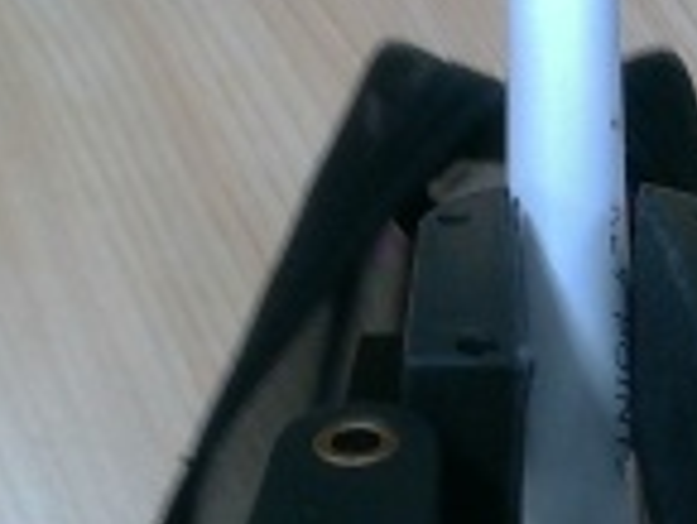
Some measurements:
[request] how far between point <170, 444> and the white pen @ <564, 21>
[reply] 0.156 m
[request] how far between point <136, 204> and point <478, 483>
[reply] 0.197 m
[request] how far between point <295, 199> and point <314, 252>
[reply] 0.091 m
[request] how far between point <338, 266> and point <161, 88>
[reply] 0.132 m
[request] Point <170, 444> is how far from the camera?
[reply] 0.230 m
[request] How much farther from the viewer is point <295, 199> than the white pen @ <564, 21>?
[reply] 0.159 m
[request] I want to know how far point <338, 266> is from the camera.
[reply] 0.166 m
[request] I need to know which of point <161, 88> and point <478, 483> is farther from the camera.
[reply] point <161, 88>
